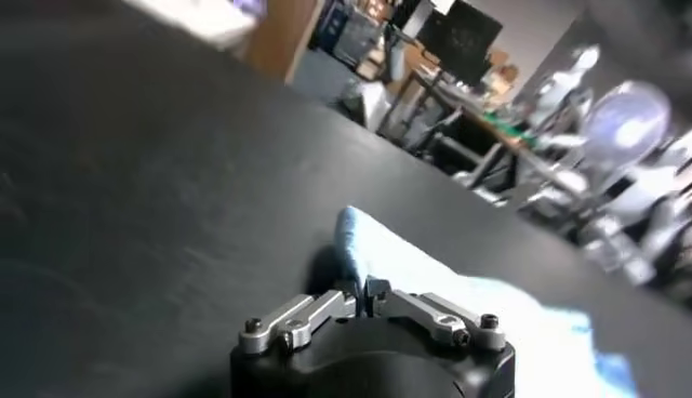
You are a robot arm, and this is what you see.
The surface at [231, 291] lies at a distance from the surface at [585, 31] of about 8.03 m.
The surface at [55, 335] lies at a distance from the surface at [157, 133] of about 0.17 m.
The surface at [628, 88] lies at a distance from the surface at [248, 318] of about 1.83 m.
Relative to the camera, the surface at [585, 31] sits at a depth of 6.23 m.
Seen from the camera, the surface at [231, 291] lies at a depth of 0.19 m.
